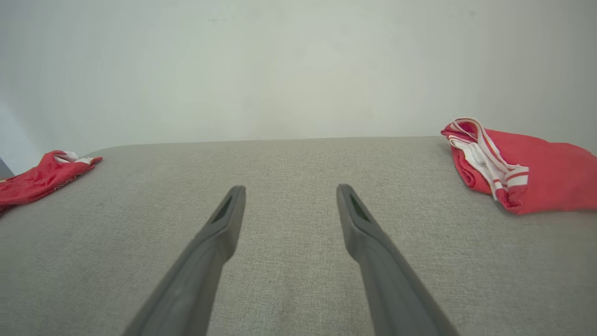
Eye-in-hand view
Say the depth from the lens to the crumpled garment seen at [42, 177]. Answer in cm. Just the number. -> 38.6
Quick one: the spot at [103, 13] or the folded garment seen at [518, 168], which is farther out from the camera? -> spot at [103, 13]
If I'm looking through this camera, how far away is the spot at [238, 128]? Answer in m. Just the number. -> 0.679
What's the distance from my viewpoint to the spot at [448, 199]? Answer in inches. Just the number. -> 10.2
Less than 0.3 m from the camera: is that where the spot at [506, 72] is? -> No.
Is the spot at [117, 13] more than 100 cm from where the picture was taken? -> No.
